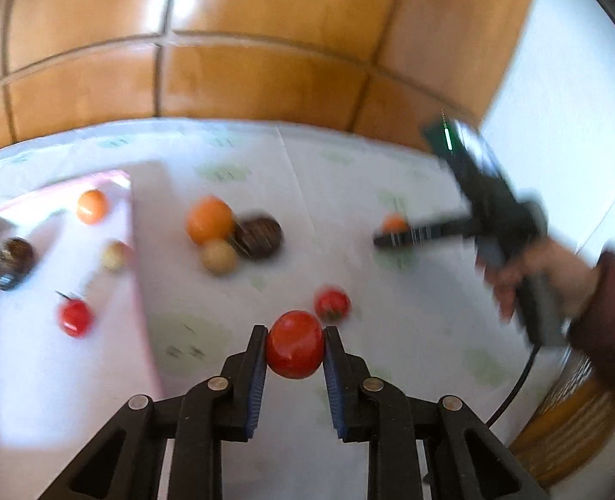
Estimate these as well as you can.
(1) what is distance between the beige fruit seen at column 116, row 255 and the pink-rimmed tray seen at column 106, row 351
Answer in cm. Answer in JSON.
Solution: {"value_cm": 6.9}
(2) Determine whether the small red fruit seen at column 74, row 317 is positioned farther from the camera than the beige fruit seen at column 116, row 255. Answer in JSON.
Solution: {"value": false}
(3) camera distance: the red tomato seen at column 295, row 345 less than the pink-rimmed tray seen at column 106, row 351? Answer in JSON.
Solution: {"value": true}
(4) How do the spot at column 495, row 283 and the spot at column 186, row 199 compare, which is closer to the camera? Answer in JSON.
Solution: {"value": "spot at column 495, row 283"}
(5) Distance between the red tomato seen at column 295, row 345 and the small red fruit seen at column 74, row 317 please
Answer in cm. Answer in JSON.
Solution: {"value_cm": 14.0}
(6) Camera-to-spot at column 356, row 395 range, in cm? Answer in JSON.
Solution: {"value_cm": 7.2}
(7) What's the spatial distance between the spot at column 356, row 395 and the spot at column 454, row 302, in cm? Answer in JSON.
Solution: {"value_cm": 24.0}
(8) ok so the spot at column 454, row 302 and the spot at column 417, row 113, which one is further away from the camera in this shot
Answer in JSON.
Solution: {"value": "spot at column 417, row 113"}
